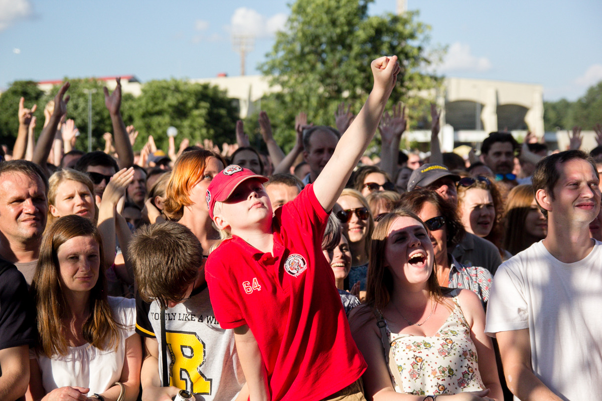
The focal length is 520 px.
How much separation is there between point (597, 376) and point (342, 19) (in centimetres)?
2734

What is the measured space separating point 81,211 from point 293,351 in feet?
7.96

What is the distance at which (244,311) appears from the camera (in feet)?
7.16

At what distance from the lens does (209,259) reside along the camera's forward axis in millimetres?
2289

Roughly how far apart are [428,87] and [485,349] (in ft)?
89.9

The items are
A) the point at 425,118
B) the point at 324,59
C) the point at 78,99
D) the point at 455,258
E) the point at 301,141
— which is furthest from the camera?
the point at 78,99

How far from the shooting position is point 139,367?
2.99 m

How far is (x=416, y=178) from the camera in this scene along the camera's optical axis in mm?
4734

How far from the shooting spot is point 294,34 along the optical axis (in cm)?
2942

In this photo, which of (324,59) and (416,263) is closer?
(416,263)

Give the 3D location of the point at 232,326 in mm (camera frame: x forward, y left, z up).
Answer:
(2170, 286, -523)

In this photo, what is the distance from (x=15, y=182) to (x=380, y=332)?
8.47 ft

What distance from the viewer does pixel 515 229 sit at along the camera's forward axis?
4.68 metres

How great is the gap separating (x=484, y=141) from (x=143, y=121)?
139 ft

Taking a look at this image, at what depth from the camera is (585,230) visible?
8.88ft

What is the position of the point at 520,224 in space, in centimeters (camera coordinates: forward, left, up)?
(465, -195, -21)

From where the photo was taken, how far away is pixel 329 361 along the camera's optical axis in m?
2.25

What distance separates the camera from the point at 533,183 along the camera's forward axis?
2.96 metres

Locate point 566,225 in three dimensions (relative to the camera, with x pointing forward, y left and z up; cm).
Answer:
(271, -138, -13)

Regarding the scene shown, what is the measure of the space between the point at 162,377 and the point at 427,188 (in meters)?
2.35

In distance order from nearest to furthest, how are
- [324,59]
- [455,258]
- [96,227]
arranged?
[96,227], [455,258], [324,59]

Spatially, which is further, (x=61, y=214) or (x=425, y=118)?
(x=425, y=118)

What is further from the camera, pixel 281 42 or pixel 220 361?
pixel 281 42
